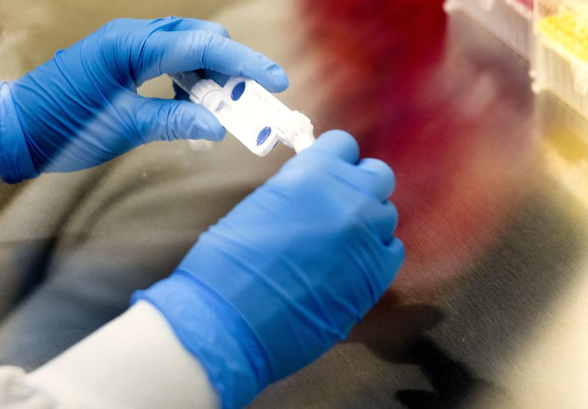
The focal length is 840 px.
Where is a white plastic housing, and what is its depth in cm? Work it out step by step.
Location: (250, 112)
Edges: (173, 75), (311, 143)
Apparent size = √((311 - 173)² + (143 - 75)²) = 154 px
Physical size ≈ 7.8 cm
Distance = focal length · physical size / apparent size = 840 · 7.8 / 154 = 42.5 cm
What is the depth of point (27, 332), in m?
0.404
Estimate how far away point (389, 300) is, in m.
0.424
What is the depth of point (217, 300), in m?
0.355
